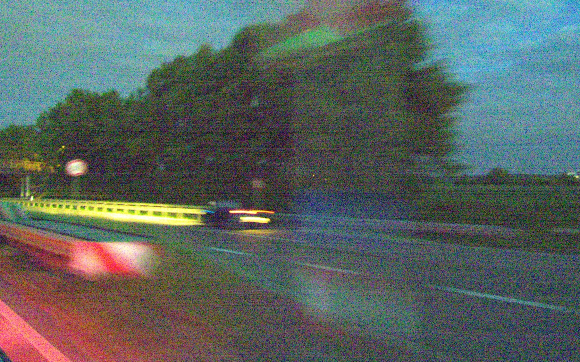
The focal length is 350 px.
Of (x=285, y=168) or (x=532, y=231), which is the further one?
(x=285, y=168)

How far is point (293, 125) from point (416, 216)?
7.66 metres

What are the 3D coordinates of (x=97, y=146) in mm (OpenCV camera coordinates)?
(-22224, -3914, 38862)

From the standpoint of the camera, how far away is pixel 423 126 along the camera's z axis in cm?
1658

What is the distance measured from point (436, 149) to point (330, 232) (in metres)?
6.22

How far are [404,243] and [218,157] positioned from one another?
60.1 ft

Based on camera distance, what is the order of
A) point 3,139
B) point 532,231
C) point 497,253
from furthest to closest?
point 3,139
point 532,231
point 497,253

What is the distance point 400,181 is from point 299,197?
7.29 m

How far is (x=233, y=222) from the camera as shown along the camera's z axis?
15.7 metres

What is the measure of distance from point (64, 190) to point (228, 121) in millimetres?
39051

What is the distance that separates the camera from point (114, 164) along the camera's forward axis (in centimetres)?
3849

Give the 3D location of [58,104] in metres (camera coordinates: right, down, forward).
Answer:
(-29.87, -9.59, 43.20)

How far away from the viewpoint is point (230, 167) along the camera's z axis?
27.4 meters

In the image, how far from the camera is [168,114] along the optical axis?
28.9 m

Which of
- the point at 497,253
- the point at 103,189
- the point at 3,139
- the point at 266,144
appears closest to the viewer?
the point at 497,253

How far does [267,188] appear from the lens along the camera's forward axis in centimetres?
2414

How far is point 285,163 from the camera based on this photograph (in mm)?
24994

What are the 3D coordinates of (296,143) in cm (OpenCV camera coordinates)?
(39, -213, 2028)

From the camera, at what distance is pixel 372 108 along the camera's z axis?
1496 cm

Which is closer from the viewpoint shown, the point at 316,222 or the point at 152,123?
the point at 316,222

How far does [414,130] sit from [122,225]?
13.0 meters

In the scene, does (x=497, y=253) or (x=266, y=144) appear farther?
(x=266, y=144)

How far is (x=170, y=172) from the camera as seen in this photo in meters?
31.5
